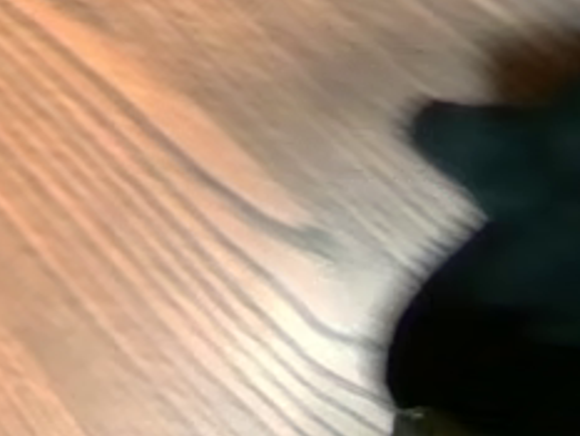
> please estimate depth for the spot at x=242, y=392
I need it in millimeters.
230 millimetres.
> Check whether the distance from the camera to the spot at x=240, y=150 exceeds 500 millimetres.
Nope.
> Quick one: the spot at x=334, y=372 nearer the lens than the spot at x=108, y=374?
Yep.
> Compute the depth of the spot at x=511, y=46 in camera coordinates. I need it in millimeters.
171 millimetres.
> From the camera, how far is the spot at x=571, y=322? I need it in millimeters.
161 millimetres.
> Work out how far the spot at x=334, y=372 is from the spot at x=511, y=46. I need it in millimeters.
90 millimetres.
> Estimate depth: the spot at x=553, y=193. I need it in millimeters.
157 millimetres.
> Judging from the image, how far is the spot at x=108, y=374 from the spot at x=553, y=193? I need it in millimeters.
153 millimetres.
